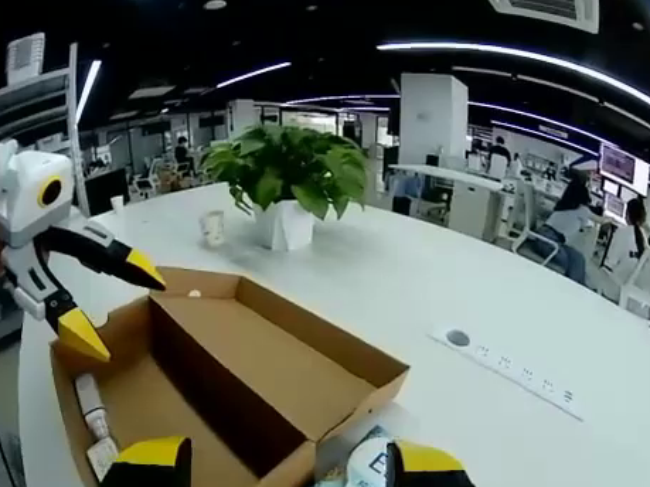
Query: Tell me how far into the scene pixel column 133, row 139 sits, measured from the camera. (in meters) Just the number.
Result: 5.241
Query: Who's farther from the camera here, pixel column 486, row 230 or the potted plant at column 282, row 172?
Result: pixel column 486, row 230
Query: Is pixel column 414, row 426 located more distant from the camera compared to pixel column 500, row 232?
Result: no
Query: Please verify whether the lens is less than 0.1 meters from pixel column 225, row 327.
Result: no
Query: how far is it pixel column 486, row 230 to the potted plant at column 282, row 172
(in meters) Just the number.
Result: 2.805
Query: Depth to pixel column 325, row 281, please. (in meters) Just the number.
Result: 0.575
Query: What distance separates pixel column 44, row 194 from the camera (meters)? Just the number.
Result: 0.156
